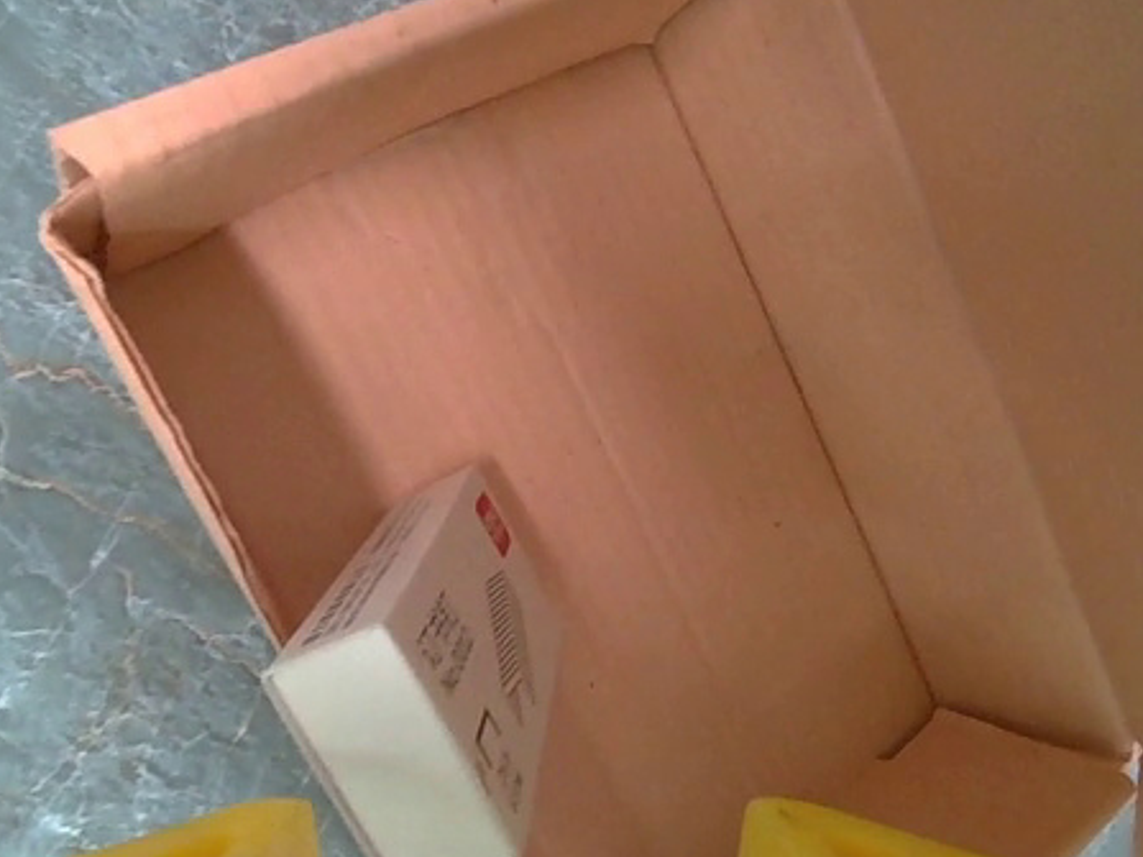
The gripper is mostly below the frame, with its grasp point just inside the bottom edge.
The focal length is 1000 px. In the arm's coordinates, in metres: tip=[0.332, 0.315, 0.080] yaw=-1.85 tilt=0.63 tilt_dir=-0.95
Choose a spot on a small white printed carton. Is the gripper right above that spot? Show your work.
Small white printed carton: at (428, 694)
Spot straight below the gripper: (490, 812)
Error right in the picture: about -0.007 m
Error up in the picture: about 0.013 m
Picture right, in the arm's axes = (cos(yaw), sin(yaw)) = (cos(-1.85), sin(-1.85)) = (-0.276, -0.961)
Picture up, in the arm's axes = (-sin(yaw), cos(yaw)) = (0.961, -0.276)
Move = error right * picture right + error up * picture up = -0.007 * (-0.276, -0.961) + 0.013 * (0.961, -0.276) = (0.014, 0.003) m
New position = tip + move = (0.332, 0.315) + (0.014, 0.003) = (0.346, 0.318) m
Length of the move = sqrt(0.014^2 + 0.003^2) = 0.014 m
Lined up (within 0.02 m)? 0.014 < 0.02, so yes
